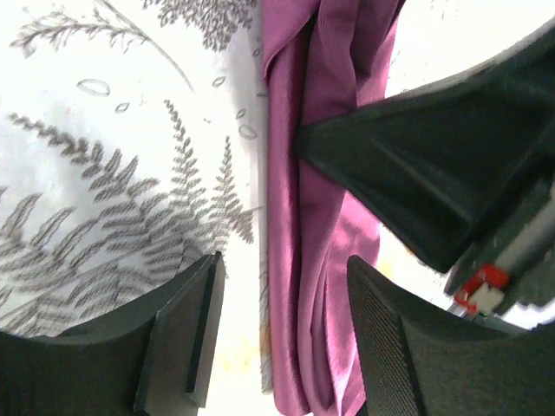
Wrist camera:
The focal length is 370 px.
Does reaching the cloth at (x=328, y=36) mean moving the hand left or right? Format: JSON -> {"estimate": "right"}
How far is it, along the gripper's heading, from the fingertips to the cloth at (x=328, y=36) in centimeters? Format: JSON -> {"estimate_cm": 6.5}
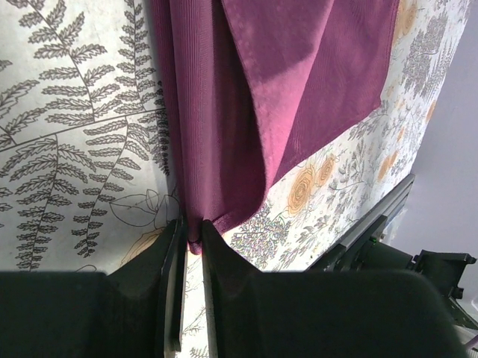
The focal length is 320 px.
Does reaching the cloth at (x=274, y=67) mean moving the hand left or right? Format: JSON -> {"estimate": "right"}
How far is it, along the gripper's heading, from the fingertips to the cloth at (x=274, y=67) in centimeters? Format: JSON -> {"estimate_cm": 6.4}
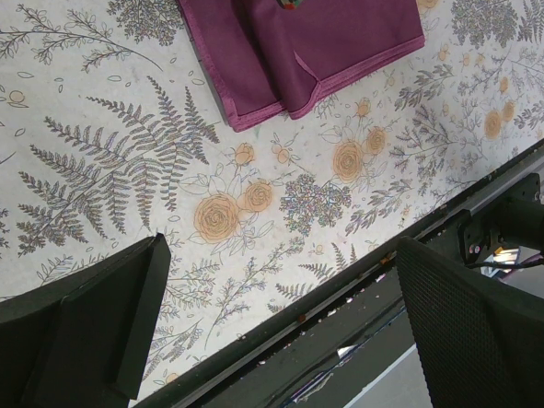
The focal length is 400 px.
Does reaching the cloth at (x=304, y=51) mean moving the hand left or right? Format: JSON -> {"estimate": "right"}
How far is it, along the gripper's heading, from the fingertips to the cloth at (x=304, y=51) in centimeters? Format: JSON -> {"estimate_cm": 23.4}
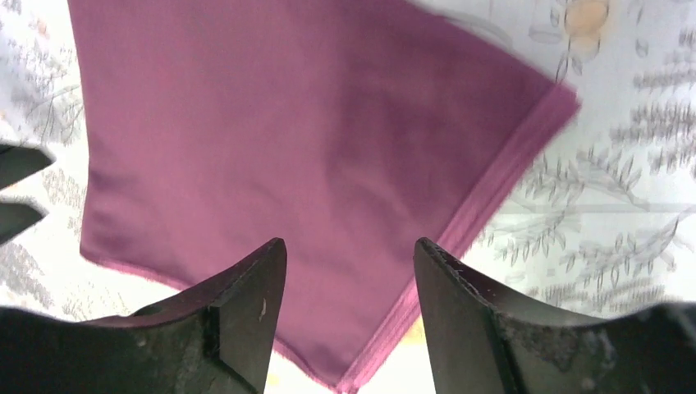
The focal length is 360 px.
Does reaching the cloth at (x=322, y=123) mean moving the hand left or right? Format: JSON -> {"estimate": "left"}
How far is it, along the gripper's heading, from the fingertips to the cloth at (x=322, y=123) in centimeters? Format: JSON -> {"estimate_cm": 6.3}
